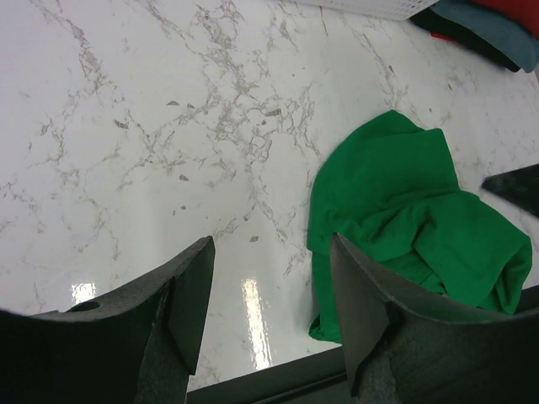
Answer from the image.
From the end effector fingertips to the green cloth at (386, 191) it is 34 cm.
